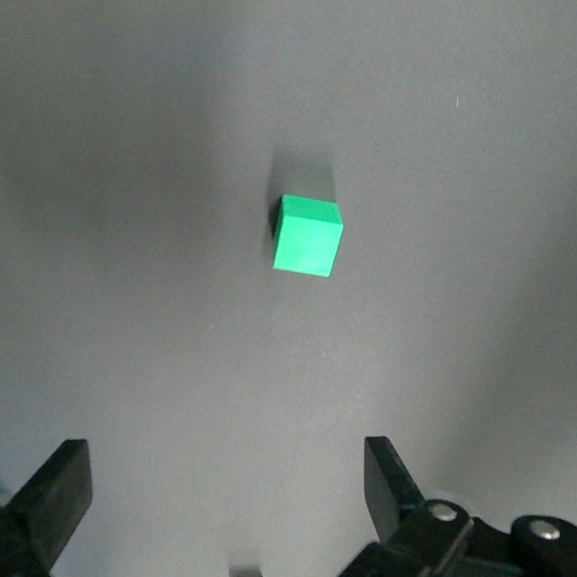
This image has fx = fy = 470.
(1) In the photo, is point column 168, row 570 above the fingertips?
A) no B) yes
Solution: A) no
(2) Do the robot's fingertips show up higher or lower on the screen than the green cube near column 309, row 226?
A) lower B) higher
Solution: A) lower
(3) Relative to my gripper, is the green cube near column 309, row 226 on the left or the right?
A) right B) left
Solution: A) right
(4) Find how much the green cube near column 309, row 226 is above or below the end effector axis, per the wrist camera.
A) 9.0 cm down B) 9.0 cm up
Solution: B) 9.0 cm up
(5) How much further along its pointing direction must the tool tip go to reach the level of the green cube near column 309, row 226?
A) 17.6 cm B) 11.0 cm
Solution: B) 11.0 cm
